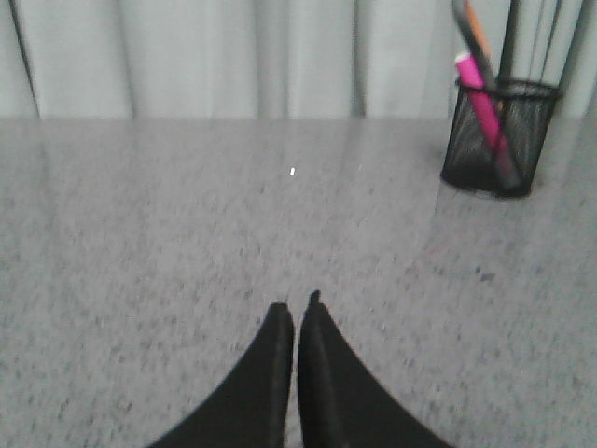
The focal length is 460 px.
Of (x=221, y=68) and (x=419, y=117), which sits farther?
(x=419, y=117)

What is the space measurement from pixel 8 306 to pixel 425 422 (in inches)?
8.37

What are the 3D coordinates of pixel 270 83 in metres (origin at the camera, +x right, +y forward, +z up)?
(-0.038, 0.623, 0.165)

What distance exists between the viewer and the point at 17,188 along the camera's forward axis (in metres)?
0.37

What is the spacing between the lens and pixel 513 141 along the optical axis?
381 mm

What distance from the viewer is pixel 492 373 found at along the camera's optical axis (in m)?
0.22

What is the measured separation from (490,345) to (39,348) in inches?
8.57

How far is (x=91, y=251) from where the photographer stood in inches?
11.53

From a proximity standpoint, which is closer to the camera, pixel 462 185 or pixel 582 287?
pixel 582 287

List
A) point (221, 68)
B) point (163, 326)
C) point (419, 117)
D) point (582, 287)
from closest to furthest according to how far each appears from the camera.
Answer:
point (163, 326)
point (582, 287)
point (221, 68)
point (419, 117)

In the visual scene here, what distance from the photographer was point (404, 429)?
65 millimetres

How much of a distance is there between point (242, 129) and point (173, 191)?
0.20 metres

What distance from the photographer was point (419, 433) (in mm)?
65

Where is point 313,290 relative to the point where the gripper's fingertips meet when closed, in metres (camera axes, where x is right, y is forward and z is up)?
(0.009, 0.151, -0.017)

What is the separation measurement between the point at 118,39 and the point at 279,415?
56.9 cm

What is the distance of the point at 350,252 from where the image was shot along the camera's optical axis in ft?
1.01

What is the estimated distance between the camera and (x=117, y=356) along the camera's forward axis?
214 mm

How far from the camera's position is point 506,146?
0.39 m

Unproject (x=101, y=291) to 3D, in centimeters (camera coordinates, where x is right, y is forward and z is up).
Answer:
(-10.9, 25.6, -4.8)

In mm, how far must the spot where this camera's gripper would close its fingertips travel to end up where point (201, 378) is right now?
107

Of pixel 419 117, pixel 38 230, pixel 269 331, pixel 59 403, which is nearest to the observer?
pixel 269 331

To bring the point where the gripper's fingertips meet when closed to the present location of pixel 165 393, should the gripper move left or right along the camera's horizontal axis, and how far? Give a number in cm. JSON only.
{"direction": "left", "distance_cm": 5.6}

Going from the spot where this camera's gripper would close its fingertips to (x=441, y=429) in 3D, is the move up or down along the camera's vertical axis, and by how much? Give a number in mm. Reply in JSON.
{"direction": "down", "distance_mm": 57}

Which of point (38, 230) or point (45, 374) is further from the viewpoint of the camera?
point (38, 230)

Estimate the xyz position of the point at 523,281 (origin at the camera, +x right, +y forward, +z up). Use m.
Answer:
(0.140, 0.289, -0.047)

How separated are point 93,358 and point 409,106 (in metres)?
0.56

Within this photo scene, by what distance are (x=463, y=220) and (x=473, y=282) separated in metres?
0.09
